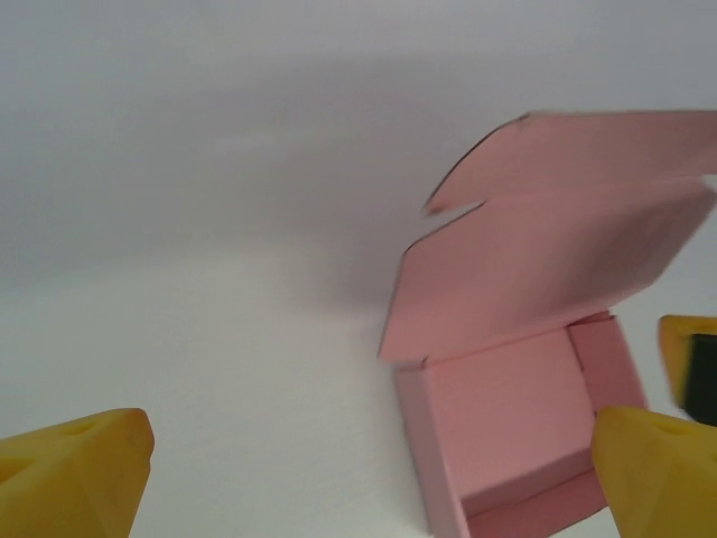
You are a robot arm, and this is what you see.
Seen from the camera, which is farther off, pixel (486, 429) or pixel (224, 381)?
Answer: pixel (486, 429)
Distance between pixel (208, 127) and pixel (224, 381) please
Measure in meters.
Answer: 0.154 meters
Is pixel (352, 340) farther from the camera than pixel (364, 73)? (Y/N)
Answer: N
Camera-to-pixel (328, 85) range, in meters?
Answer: 0.308 meters
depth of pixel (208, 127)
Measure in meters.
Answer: 0.271 meters
